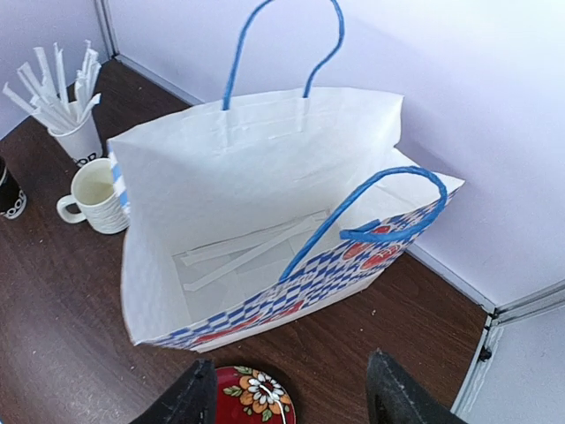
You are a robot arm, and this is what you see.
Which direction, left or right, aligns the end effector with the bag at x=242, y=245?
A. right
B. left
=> B. left
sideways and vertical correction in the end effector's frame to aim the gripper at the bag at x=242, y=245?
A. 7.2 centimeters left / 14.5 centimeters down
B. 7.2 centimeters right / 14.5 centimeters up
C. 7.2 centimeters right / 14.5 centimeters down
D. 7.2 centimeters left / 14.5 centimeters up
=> A. 7.2 centimeters left / 14.5 centimeters down
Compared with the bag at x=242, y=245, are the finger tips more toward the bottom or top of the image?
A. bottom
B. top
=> A. bottom
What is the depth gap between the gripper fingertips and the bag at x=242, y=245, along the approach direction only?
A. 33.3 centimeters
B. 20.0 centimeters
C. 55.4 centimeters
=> A. 33.3 centimeters
